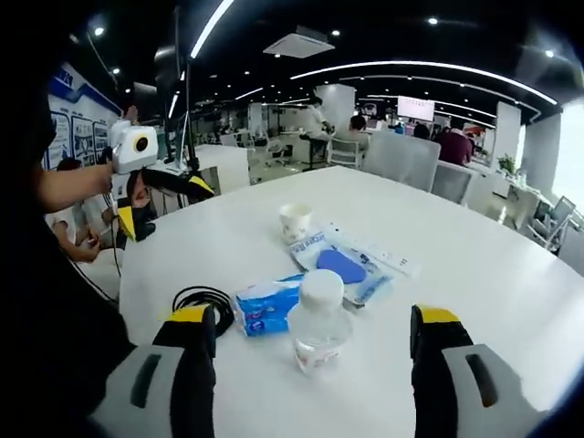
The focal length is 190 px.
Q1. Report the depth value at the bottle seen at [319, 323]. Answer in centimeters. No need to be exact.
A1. approximately 14 centimeters

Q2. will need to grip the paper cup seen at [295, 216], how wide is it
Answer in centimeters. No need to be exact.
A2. approximately 6 centimeters

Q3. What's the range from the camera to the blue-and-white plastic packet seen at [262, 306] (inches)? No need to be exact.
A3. approximately 11 inches

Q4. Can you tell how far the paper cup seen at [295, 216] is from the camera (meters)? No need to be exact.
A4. approximately 0.43 meters

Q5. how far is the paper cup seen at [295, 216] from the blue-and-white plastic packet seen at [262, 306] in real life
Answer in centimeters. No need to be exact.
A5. approximately 21 centimeters

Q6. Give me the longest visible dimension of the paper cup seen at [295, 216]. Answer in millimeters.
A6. approximately 91 millimeters

